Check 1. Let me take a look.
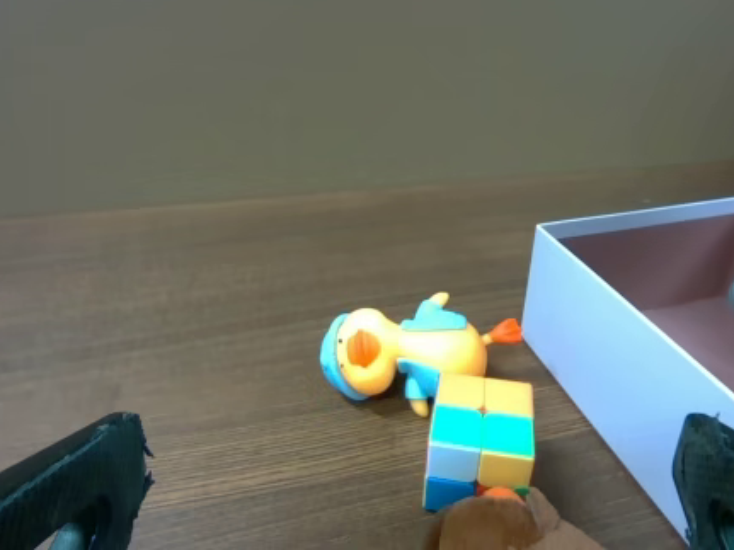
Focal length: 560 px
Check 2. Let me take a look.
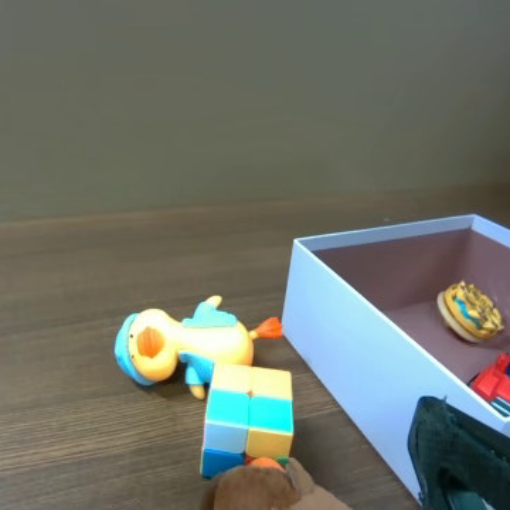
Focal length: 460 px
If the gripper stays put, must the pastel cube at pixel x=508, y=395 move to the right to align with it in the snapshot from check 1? Nope.
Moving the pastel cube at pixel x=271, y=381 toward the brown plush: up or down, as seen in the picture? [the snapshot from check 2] down
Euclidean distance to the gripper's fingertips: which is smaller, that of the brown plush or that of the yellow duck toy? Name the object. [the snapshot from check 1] brown plush
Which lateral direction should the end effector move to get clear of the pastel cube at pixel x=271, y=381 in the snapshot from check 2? left
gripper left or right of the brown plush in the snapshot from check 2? left
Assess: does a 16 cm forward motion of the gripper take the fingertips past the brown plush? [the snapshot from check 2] Yep.
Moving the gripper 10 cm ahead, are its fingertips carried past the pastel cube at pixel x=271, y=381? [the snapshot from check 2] Nope.
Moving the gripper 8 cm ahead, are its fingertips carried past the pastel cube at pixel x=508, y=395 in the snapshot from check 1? Nope.
